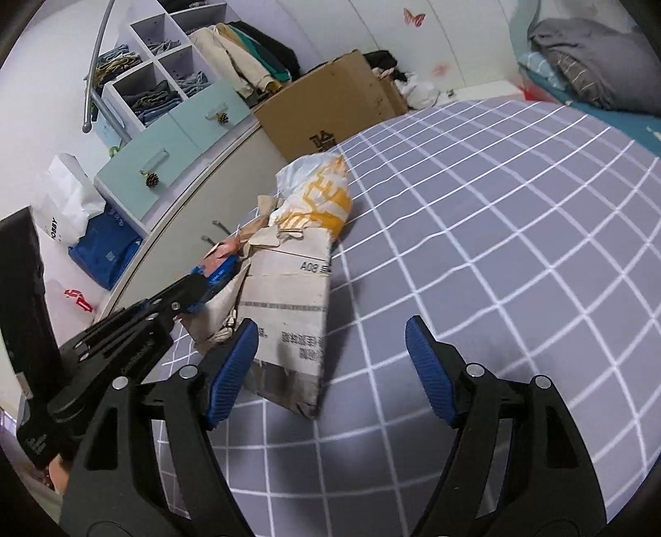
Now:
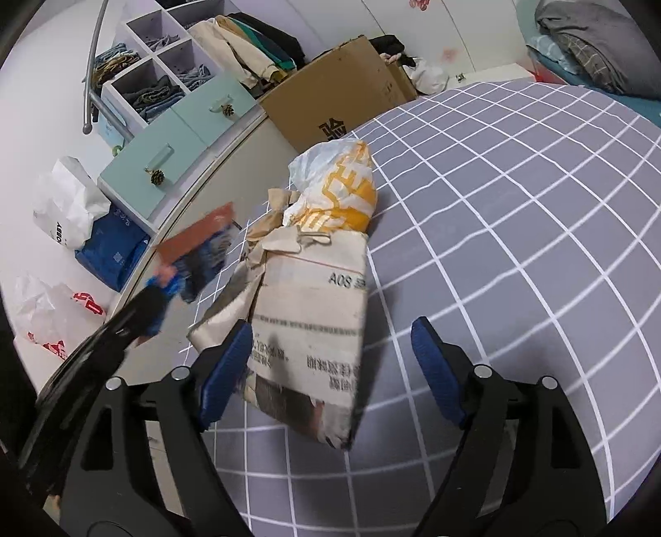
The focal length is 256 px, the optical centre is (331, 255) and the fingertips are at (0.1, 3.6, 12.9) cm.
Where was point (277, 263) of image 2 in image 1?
[260, 256]
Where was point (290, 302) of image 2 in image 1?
[270, 287]
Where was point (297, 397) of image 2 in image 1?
[273, 369]
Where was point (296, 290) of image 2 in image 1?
[274, 277]
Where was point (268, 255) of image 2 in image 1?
[253, 249]
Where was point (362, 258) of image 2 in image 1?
[327, 249]
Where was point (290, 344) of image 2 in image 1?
[268, 323]
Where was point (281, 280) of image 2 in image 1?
[263, 269]
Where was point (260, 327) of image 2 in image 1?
[246, 311]
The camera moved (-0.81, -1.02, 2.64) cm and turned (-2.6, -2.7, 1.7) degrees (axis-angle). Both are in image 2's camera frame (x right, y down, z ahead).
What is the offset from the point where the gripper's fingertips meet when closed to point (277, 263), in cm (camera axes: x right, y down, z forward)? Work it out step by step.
In image 1: (260, 256)
Lens distortion: small
Corrected for the turn = (260, 256) rotated by (2.6, 2.7, -1.7) degrees = (273, 246)
Shift in y = 246 - 263 = -17 px
Pixels from centre = 246 - 255 = -9 px
Depth = (focal length · move down - pixels from centre · move ahead) / shift = (256 · (-1.02) - (-9) · 2.64) / (-17) = (-261.12 - (-23.76)) / (-17) = -237.36 / (-17) = 14.0 cm
Right of the camera = (x - centre x) · depth / focal length = (277 - 331) · 14.0 / 256 = -3.0 cm
Down from the camera = (y - centre y) · depth / focal length = (263 - 255) · 14.0 / 256 = 0.4 cm
From the fingertips = (right, down, depth) - fingertips = (-3.0, 0.4, 14.0) - (0.1, 3.6, 12.9) = (-3.1, -3.2, 1.1) cm
Would the fingertips close on that exact spot? no
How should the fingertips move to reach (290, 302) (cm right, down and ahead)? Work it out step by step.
In image 1: (270, 287)
Lens distortion: small
Corrected for the turn = (270, 287) rotated by (2.6, 2.7, -1.7) degrees = (284, 277)
Shift in y = 277 - 302 = -25 px
Pixels from centre = 277 - 255 = 22 px
Depth = (focal length · move down - pixels from centre · move ahead) / shift = (256 · (-1.02) - 22 · 2.64) / (-25) = (-261.12 - 58.08) / (-25) = -319.2 / (-25) = 12.8 cm
Right of the camera = (x - centre x) · depth / focal length = (290 - 331) · 12.8 / 256 = -2.1 cm
Down from the camera = (y - centre y) · depth / focal length = (302 - 255) · 12.8 / 256 = 2.4 cm
From the fingertips = (right, down, depth) - fingertips = (-2.1, 2.4, 12.8) - (0.1, 3.6, 12.9) = (-2.2, -1.2, -0.1) cm
Would the fingertips close on that exact spot? maybe
